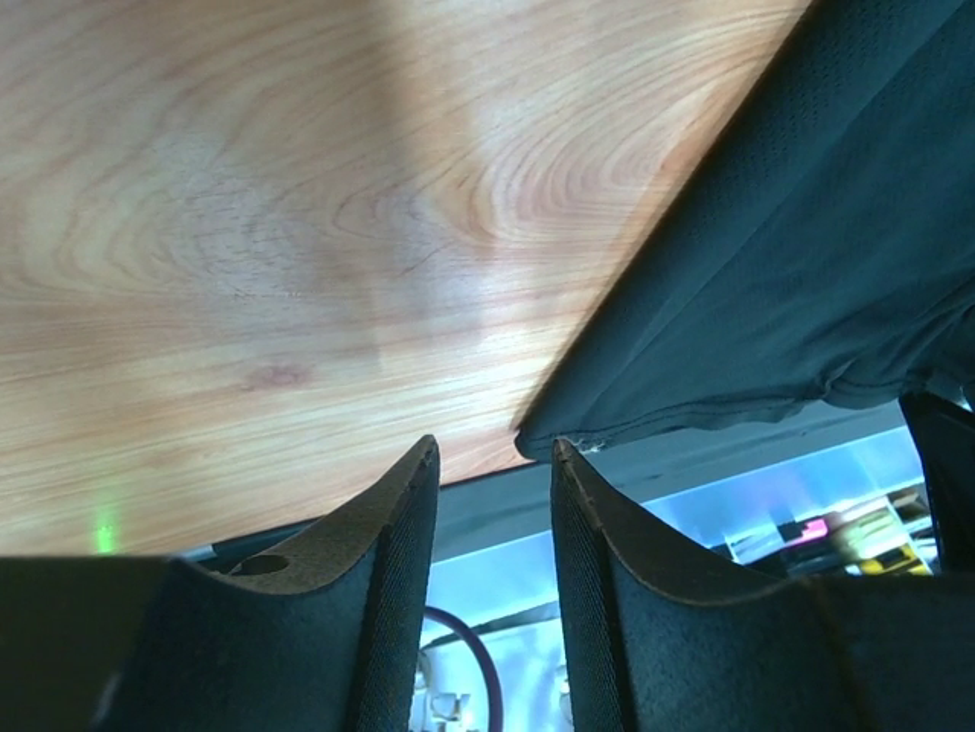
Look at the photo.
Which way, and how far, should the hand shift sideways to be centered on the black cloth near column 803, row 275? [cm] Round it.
Right 9 centimeters.
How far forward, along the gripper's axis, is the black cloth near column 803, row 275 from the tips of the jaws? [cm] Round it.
Approx. 6 centimeters.
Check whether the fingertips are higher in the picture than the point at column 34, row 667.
Yes.
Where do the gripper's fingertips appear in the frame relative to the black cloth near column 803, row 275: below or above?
Below.
